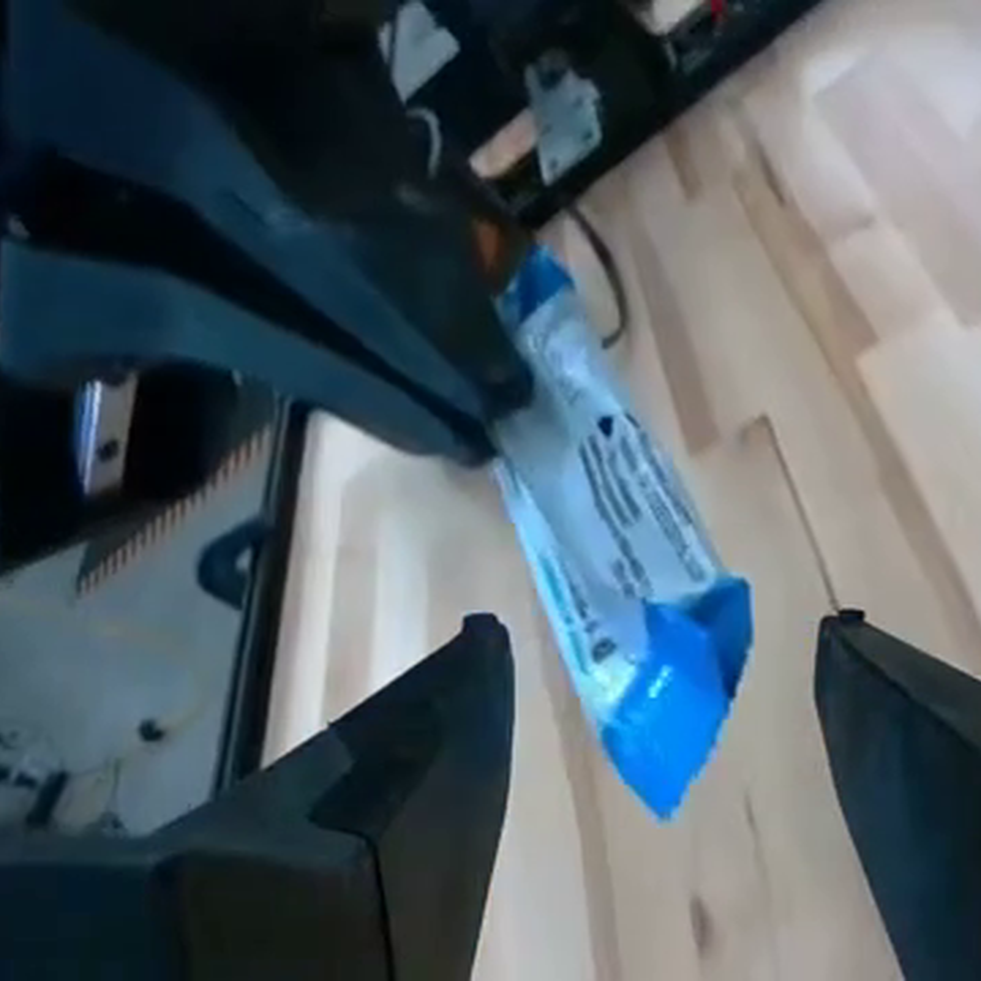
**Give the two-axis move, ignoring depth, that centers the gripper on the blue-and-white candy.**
0.2 inches to the left, 0.5 inches up

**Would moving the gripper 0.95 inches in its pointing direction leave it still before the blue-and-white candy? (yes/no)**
No

